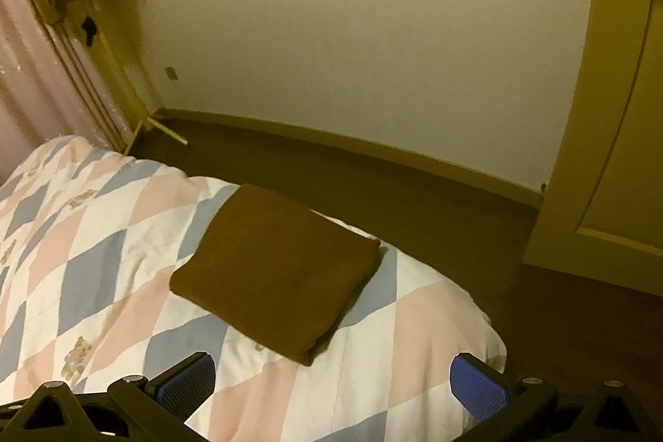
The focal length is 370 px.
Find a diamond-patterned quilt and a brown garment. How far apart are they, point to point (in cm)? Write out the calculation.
Diamond-patterned quilt: at (54, 283), depth ≈ 52.9 cm
Brown garment: at (273, 268), depth ≈ 49.5 cm
Offset in the image plane ≈ 42.5 cm
Depth offset = 52.9 - 49.5 = 3.4 cm
Straight-line distance = sqrt(offset in the image plane^2 + depth offset^2) = sqrt(42.5^2 + 3.4^2) = 42.6 cm
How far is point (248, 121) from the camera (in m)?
1.705
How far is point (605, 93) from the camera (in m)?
0.568
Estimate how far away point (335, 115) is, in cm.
143.1
